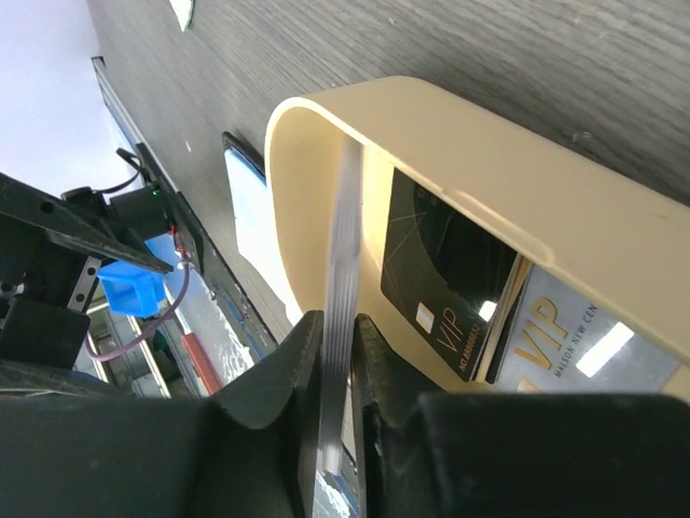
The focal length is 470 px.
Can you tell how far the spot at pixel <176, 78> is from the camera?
The spot at pixel <176, 78> sits about 370 millimeters away.
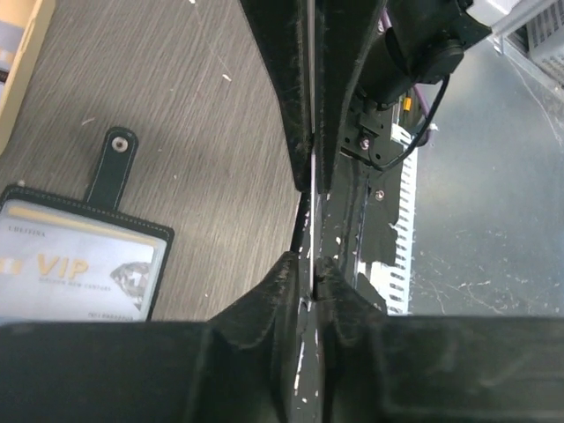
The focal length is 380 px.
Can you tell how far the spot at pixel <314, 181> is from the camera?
The spot at pixel <314, 181> sits about 132 millimeters away.
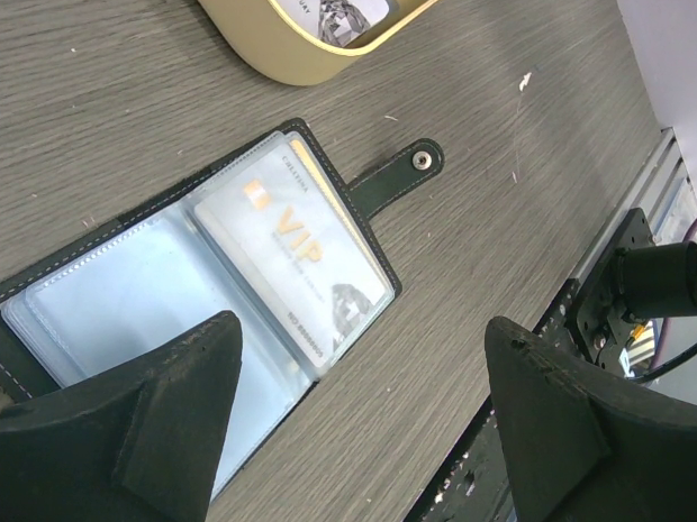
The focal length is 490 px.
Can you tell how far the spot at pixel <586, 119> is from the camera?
The spot at pixel <586, 119> sits about 445 millimeters away.
